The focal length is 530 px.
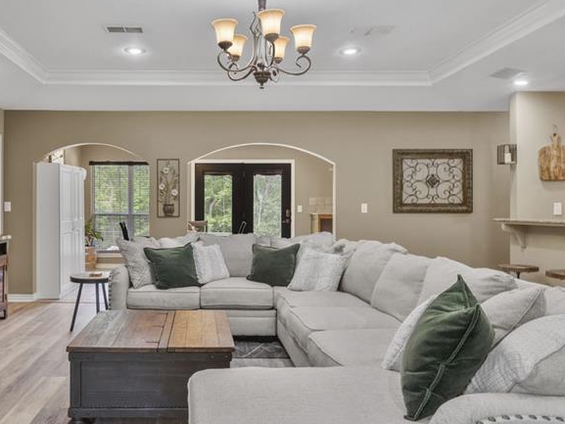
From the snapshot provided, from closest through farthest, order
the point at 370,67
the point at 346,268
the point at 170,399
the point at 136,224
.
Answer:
the point at 170,399 < the point at 346,268 < the point at 370,67 < the point at 136,224

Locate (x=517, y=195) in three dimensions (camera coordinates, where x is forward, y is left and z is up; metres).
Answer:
(6.30, -2.54, 0.20)

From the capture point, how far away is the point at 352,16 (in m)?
4.11

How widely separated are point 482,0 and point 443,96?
2524 mm

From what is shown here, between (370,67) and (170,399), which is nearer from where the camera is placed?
(170,399)

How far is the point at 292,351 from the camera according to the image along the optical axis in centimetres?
379

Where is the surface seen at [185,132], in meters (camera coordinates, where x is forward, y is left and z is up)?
(6.53, 1.23, 1.00)

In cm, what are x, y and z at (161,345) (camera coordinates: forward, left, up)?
(284, 66, -72)

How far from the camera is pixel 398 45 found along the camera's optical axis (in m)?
4.97

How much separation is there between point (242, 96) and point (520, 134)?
10.2 feet

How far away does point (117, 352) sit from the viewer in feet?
9.01

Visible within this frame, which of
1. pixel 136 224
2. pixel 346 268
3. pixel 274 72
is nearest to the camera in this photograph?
pixel 274 72

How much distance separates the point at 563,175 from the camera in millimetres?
6287

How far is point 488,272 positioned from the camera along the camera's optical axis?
8.46ft

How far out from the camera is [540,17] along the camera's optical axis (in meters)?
4.16

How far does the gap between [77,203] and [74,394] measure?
4848 millimetres

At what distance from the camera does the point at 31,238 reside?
20.3 ft

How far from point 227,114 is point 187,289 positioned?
2.77m

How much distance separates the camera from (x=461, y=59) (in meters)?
5.38

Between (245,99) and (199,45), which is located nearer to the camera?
(199,45)

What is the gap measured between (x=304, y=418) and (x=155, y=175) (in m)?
5.12

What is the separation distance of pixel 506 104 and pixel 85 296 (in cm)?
564
